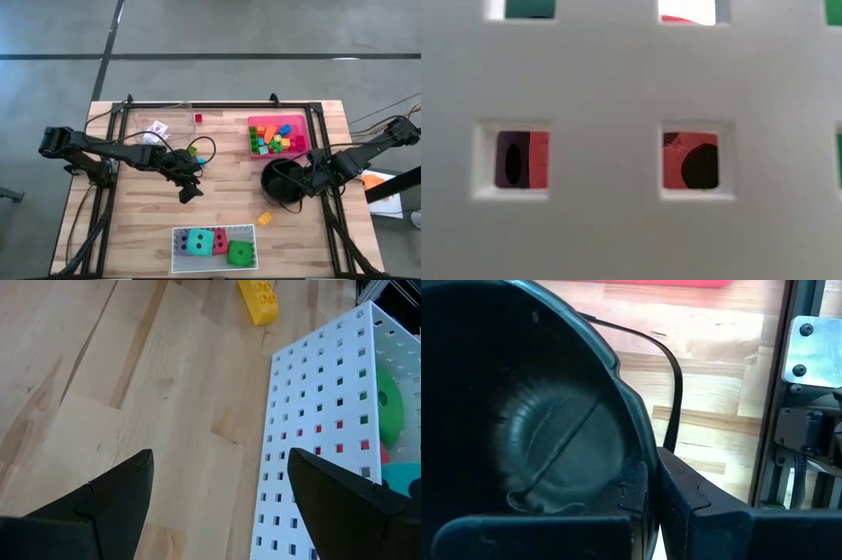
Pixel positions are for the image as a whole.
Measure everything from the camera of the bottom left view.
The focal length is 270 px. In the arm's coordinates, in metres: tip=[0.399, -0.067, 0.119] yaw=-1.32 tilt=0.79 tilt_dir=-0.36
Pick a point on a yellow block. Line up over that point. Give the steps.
Yellow block: pixel (258, 301)
Spot straight below the gripper: (131, 474)
Offset right in the image ≈ 0.132 m
Offset up in the image ≈ 0.202 m
Image right, in the arm's axes = (cos(yaw), sin(yaw)) = (cos(-1.32), sin(-1.32)) = (0.248, -0.969)
Image up, in the arm's axes = (-sin(yaw), cos(yaw)) = (0.969, 0.248)
Move = offset right × image right + offset up × image up = 0.132 × (0.248, -0.969) + 0.202 × (0.969, 0.248) = (0.228, -0.078) m
Target = tip + move = (0.399, -0.067) + (0.228, -0.078) = (0.627, -0.145) m
Length of the move = √(0.228² + (-0.078)²) = 0.241 m
Lined up before the move (within 0.02 m)? 0.241 ≥ 0.02, so no
